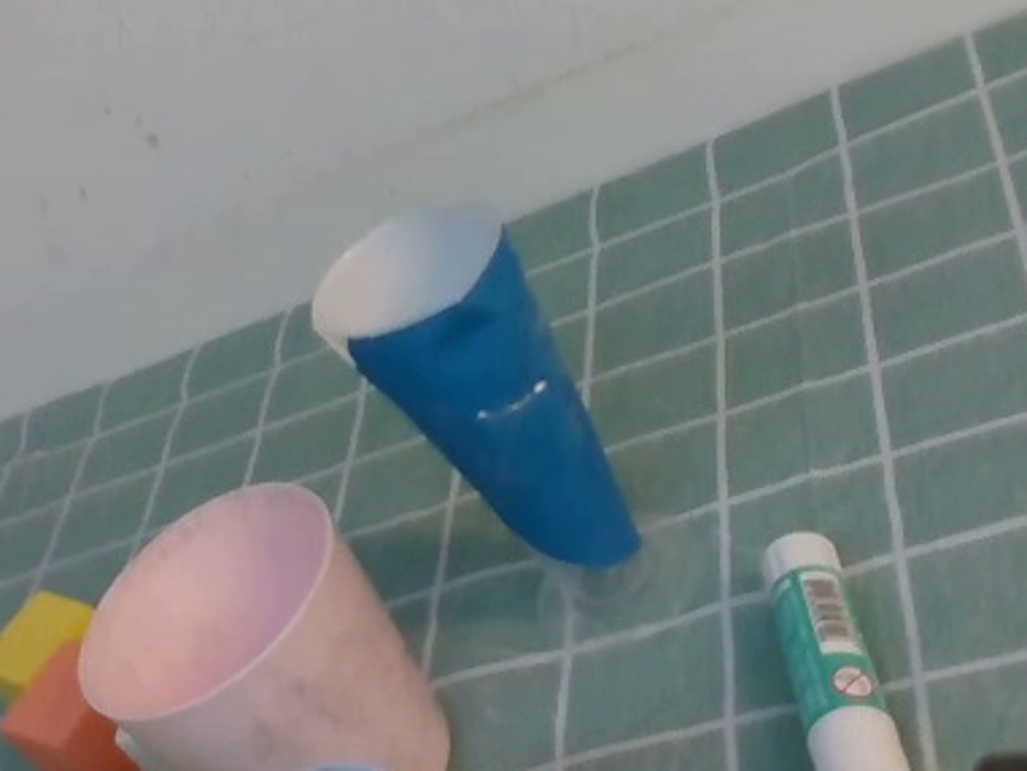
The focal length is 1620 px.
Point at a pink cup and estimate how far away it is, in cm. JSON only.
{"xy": [211, 602], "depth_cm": 46.2}
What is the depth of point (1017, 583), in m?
0.406
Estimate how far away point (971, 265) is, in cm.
50.4
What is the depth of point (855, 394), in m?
0.486
